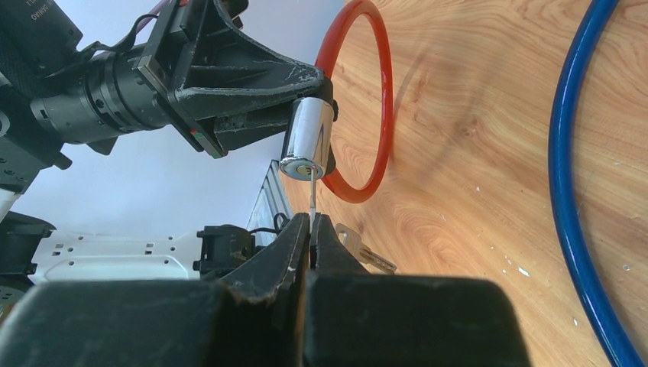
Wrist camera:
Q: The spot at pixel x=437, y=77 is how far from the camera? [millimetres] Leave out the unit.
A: 328
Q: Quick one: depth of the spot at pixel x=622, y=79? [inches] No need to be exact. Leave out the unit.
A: 7
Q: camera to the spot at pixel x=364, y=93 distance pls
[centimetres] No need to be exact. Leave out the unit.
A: 45
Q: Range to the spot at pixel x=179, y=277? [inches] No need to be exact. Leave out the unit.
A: 17
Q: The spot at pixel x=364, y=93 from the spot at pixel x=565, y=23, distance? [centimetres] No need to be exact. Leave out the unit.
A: 25
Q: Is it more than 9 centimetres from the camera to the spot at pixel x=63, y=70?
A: Yep.
